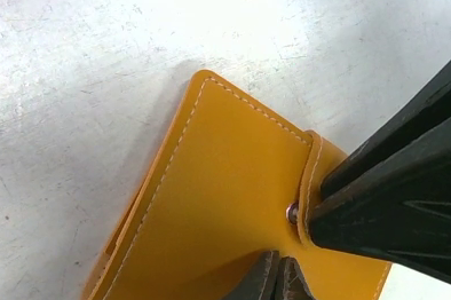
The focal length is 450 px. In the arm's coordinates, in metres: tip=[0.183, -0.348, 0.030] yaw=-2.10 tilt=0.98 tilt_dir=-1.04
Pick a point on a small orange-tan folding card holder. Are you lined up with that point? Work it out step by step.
Small orange-tan folding card holder: pixel (232, 164)
Where the gripper would land if lowered vertically: (252, 259)
Offset right in the image ≈ -0.016 m
Offset up in the image ≈ 0.033 m
Image right, in the arm's axes = (cos(yaw), sin(yaw)) = (cos(-2.10), sin(-2.10)) = (-0.505, -0.863)
Image up, in the arm's axes = (-sin(yaw), cos(yaw)) = (0.863, -0.505)
Move = offset right × image right + offset up × image up = -0.016 × (-0.505, -0.863) + 0.033 × (0.863, -0.505) = (0.037, -0.003) m
Goal = tip + move = (0.183, -0.348) + (0.037, -0.003) = (0.220, -0.351) m
Length of the move = √(0.037² + (-0.003)²) = 0.037 m
Lined up (within 0.02 m)? 0.037 ≥ 0.02, so no
